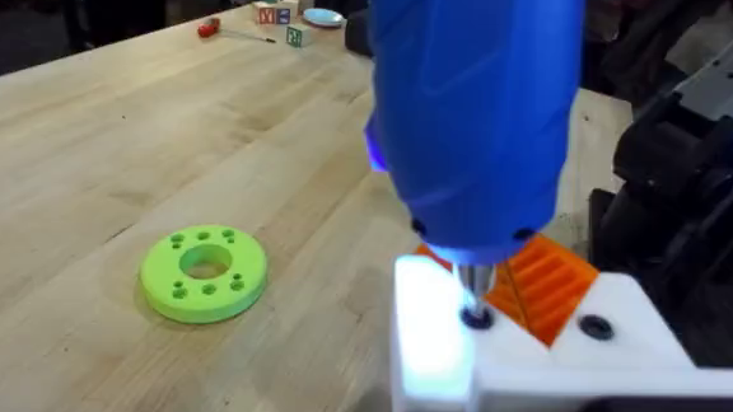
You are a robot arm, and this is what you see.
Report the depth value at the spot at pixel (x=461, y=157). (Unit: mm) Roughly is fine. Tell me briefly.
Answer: Maybe 93 mm.
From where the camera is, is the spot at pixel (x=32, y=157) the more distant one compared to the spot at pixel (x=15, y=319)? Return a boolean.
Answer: True
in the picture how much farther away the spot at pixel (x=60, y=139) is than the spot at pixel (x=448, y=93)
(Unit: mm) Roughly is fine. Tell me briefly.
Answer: Estimated 394 mm.
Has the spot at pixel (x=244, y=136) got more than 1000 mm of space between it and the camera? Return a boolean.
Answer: False
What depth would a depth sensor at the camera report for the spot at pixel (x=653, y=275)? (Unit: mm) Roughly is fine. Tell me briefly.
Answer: The spot at pixel (x=653, y=275) sits about 428 mm away.
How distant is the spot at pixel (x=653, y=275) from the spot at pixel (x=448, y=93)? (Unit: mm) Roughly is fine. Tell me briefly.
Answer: Estimated: 431 mm.
